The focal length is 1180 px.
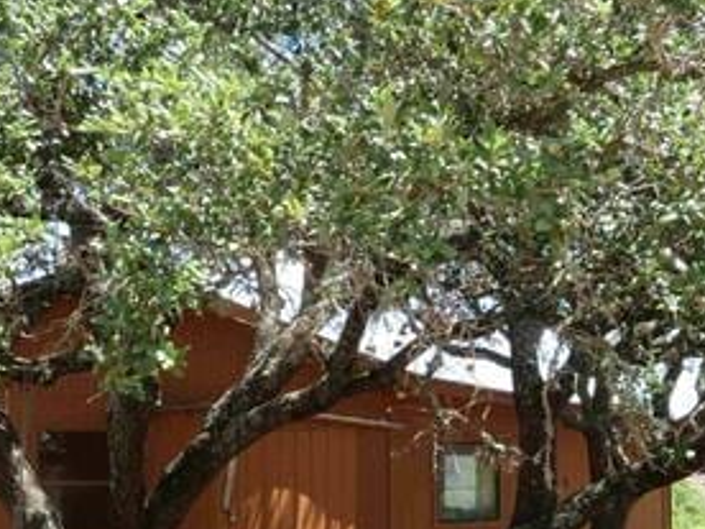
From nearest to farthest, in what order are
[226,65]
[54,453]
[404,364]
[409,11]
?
[409,11], [226,65], [404,364], [54,453]

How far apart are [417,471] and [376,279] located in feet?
36.6

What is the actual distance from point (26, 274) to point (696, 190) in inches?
151

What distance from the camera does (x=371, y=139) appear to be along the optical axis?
4.60 meters

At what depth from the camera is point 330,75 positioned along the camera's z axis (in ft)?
17.2

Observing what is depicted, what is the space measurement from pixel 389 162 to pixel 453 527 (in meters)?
13.0

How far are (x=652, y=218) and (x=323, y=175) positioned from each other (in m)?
1.39

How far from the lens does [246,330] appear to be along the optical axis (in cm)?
1442

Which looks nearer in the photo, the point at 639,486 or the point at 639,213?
the point at 639,213

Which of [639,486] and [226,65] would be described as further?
[639,486]

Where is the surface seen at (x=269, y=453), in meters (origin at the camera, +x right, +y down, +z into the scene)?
(-0.94, 2.14, 13.18)

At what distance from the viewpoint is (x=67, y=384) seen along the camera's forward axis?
14.1 meters

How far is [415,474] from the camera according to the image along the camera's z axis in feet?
54.5

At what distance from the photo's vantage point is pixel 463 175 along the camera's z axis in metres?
4.43

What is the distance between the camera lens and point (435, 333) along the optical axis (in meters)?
7.02

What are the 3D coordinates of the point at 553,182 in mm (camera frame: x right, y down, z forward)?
(775, -311, 4571)

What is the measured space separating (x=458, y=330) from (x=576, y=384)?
4.81 metres

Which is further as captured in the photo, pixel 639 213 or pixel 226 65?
pixel 226 65

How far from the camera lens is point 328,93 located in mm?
5174

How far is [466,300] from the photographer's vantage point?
725 cm

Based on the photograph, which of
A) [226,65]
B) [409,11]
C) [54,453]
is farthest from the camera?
[54,453]

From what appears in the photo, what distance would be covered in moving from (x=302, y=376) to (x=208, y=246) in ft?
30.4

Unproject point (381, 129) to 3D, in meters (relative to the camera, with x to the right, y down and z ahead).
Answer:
(0.12, -0.51, 4.60)
